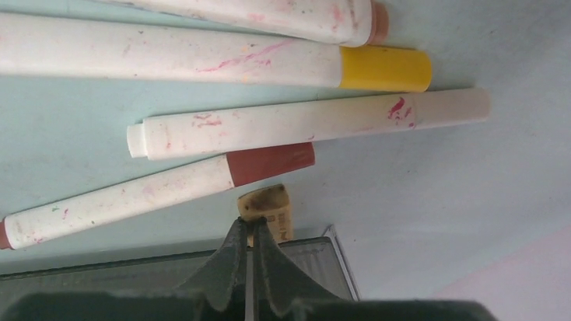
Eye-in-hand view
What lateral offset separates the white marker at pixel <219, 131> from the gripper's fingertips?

left 0.9 centimeters

